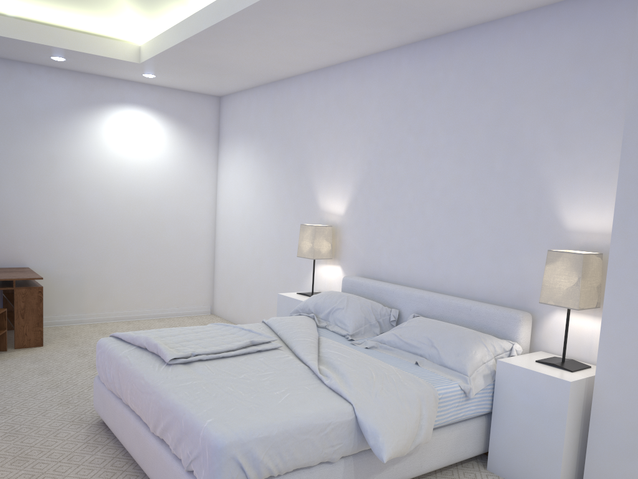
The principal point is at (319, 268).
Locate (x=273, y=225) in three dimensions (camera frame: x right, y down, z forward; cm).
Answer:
(-44, -43, 539)

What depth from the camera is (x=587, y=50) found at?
2.86 meters

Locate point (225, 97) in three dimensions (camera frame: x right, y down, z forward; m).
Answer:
(-1.04, -1.91, 6.14)

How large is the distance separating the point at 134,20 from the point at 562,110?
364 centimetres

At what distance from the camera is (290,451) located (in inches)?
84.0

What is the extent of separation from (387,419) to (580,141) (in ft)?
5.86

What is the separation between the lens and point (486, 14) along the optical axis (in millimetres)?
3216

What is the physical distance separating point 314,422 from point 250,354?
841 mm

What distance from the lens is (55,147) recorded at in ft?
17.5

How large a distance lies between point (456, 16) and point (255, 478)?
280 cm

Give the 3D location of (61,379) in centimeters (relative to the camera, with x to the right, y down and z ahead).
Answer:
(-185, 79, 396)

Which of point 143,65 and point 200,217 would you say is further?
point 200,217

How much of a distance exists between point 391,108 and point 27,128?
11.3 ft

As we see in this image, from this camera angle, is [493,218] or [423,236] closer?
[493,218]

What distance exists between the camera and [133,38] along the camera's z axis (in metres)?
4.93

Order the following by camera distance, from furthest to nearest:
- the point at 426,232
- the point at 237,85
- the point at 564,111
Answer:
the point at 237,85, the point at 426,232, the point at 564,111

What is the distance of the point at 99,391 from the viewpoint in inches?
123

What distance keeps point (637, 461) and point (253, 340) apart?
193cm

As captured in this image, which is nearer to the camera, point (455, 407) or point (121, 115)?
point (455, 407)

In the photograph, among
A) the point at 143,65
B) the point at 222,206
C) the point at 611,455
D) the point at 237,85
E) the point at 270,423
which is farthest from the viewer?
the point at 222,206

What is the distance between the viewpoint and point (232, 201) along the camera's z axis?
239 inches

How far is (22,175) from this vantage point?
519 cm

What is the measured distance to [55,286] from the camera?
5477 mm
